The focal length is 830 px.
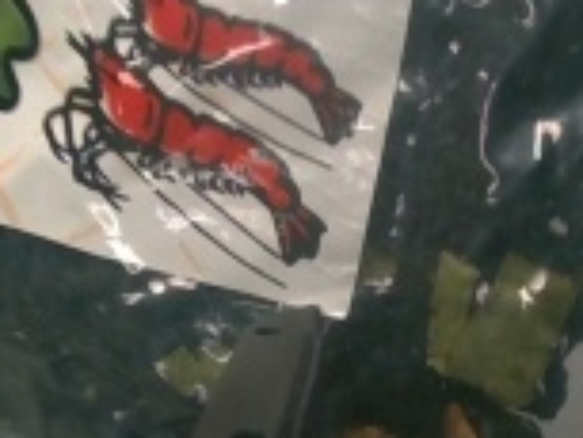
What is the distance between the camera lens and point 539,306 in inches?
3.58

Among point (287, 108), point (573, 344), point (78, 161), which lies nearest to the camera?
point (573, 344)

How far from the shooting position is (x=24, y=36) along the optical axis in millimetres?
138

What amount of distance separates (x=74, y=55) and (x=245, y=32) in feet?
0.106

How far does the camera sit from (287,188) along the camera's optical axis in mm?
111

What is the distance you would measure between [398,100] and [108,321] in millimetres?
58

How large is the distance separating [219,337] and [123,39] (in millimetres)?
44

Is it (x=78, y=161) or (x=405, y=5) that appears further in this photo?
(x=78, y=161)

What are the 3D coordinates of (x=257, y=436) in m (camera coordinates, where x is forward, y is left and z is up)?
(0.073, 0.003, -0.019)

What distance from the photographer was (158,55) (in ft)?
0.398

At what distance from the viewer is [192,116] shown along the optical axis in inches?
4.68

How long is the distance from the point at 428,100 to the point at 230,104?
29mm

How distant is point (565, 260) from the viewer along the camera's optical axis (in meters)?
0.090

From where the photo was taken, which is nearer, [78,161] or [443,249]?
[443,249]

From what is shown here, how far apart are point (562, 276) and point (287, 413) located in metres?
0.036

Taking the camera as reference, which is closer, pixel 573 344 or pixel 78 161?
pixel 573 344

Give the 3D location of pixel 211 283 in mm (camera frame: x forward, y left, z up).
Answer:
(119, 11, -9)

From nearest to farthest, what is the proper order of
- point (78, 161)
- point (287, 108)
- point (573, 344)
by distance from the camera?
point (573, 344)
point (287, 108)
point (78, 161)

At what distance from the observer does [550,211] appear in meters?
0.091

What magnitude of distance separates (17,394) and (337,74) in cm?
8.3

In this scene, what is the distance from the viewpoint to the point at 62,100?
133mm

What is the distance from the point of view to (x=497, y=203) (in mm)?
94

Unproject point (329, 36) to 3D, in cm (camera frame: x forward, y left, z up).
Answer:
(10.5, -0.5, 2.2)
